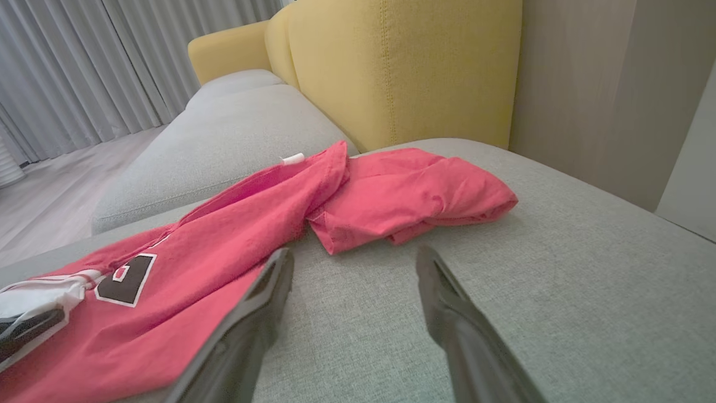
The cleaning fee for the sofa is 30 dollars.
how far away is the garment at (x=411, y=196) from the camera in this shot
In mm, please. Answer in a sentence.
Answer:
The depth is 234 millimeters.
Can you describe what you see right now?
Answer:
I see a pinkish-red garment lying on a grey sofa seat with a yellow backrest, with my two gripper fingers in front and grey curtains in the background.
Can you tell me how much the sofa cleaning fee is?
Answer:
30 dollars
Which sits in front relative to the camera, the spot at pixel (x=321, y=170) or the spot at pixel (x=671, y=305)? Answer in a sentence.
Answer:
The spot at pixel (x=671, y=305) sits closer.
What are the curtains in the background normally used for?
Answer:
Covering windows and blocking light
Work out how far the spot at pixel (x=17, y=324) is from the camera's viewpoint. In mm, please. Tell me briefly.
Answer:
182 millimeters, roughly.
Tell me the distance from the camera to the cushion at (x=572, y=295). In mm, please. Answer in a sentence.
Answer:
It's 193 millimeters away.
